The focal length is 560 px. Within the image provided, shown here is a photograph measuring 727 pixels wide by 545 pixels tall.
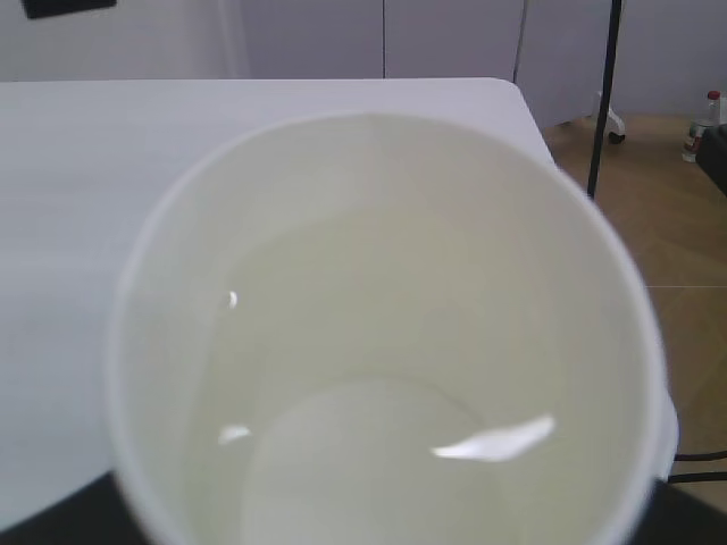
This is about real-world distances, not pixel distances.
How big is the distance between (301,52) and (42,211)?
114.7 centimetres

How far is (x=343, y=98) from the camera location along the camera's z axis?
0.495 metres

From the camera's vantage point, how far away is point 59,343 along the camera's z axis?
27.2 centimetres

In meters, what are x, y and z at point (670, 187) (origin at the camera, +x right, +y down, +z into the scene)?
(0.902, -0.194, 1.655)

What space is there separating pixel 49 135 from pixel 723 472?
1.080 metres

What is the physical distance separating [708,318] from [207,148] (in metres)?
1.223

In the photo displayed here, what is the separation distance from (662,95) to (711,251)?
655 mm

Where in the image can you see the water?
(386, 454)

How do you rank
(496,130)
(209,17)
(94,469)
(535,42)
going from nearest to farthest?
(94,469), (496,130), (209,17), (535,42)

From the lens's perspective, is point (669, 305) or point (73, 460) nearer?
point (73, 460)

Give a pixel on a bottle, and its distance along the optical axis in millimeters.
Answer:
[705,112], 1899 millimeters

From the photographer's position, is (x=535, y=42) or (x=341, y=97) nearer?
(x=341, y=97)

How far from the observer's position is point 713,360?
1.154 m

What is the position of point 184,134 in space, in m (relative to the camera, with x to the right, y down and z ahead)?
(-0.143, -0.095, 0.447)

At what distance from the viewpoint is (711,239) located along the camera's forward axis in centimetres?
146.4

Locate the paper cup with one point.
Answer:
[375,340]

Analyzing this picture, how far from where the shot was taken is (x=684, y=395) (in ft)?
3.590

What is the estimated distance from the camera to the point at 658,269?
137.8 cm

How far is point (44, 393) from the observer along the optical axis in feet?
0.816

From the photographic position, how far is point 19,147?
0.438 m
